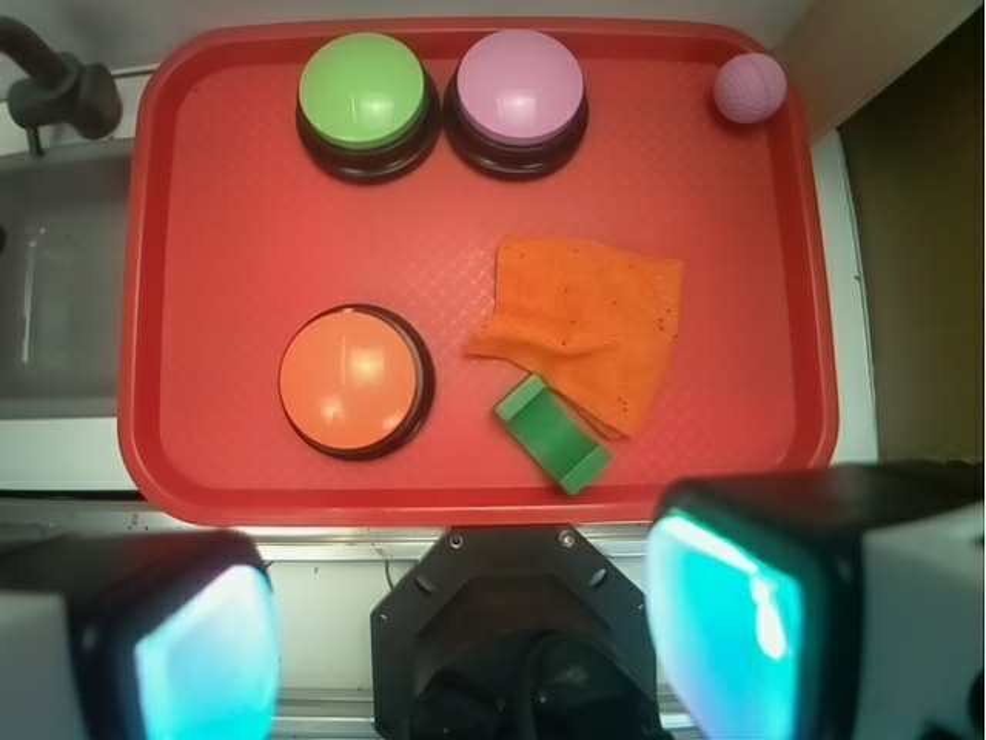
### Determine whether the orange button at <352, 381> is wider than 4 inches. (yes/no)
No

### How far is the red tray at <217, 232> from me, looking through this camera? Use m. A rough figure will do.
The red tray at <217, 232> sits about 0.29 metres away.

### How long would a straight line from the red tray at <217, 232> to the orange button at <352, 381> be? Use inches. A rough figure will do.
They're about 5 inches apart.

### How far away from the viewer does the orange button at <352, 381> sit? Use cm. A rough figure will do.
25 centimetres, roughly.

